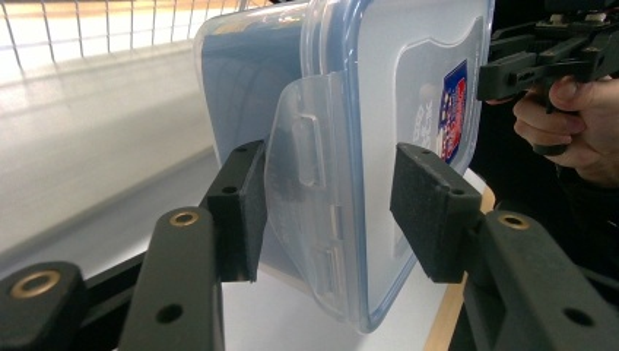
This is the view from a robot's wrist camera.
What's the depth of the side latch located at (307, 182) in this frame?
[1] 4 cm [2] 12 cm [3] 7 cm
=> 2
depth of the surface at (346, 309)
[1] 7 cm [2] 57 cm [3] 29 cm [4] 14 cm
=> 4
Is the surface at (552, 21) further back in the scene than the surface at (342, 117)?
[1] Yes [2] No
=> 1
Which sits closer to the camera, the surface at (453, 296) or the surface at (167, 221), in this frame?
[1] the surface at (167, 221) [2] the surface at (453, 296)
=> 1
